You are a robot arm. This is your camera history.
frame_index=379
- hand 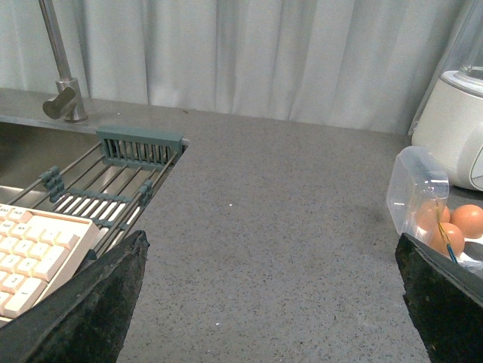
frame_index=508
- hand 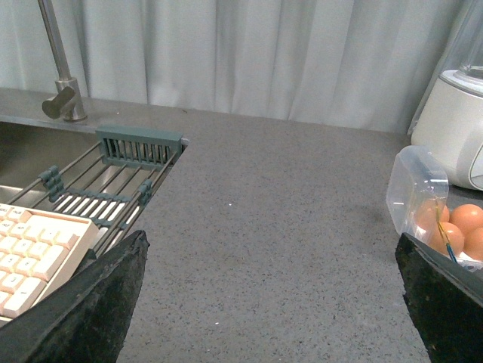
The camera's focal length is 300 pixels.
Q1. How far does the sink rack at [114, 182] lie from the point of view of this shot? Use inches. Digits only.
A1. 23.7

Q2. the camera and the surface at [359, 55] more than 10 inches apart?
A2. yep

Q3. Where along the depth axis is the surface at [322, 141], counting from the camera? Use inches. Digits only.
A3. 25.7

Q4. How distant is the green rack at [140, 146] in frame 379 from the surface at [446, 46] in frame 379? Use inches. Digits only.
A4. 25.9

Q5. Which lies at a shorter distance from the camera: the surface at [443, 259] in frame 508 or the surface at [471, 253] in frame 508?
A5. surface at [443, 259] in frame 508

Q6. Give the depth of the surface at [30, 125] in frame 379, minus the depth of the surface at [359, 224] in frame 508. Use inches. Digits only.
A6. 9.7

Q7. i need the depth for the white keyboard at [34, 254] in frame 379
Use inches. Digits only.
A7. 12.1

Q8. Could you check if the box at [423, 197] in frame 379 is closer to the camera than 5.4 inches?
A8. nope

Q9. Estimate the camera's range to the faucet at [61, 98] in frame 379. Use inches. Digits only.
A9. 24.1

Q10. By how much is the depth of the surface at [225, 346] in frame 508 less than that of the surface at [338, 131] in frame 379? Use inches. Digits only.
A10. 17.1

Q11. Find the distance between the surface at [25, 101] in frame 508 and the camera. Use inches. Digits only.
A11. 29.8

